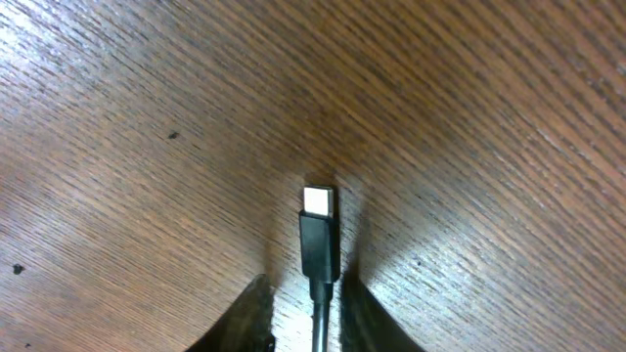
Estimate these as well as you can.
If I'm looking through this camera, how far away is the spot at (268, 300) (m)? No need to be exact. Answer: That's 0.09 meters.
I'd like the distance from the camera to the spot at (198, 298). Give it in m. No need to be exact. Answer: 0.11 meters or so.
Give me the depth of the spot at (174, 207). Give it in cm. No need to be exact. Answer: 9 centimeters or so.
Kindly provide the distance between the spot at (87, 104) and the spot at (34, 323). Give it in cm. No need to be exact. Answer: Roughly 10 centimeters in a straight line.
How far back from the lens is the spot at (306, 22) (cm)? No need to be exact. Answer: That's 7 centimeters.
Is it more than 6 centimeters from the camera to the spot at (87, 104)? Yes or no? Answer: yes
